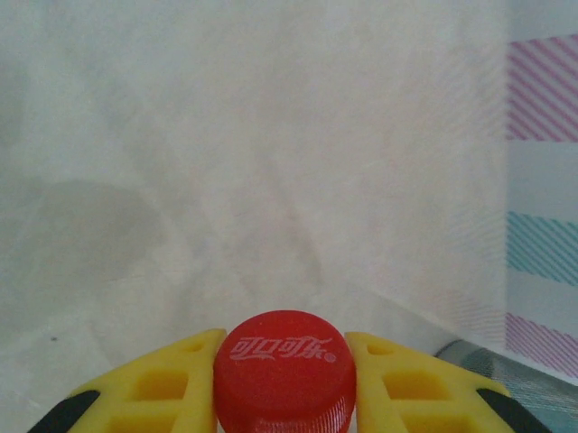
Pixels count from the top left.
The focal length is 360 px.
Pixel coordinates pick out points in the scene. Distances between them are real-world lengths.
Question: What is the direct line distance between pixel (497, 27) and pixel (227, 350)?
Answer: 27.8cm

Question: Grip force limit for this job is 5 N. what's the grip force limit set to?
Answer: The grip force limit is 5 N.

Question: If you measured straight from the cap at pixel (283, 372) to pixel (27, 94) with a ruler, what would you get?
Answer: 8.6cm

Question: Please report the distance between the lens and pixel (27, 94).
Answer: 8.4cm

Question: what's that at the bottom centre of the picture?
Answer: a red bottle cap

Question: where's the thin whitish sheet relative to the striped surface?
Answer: on top of it

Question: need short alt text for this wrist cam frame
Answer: A red cap with white lettering sits between yellow gripper fingers, above a thin whitish sheet and a striped surface.

Question: Estimate depth: pixel (247, 192).
Answer: 13.3cm

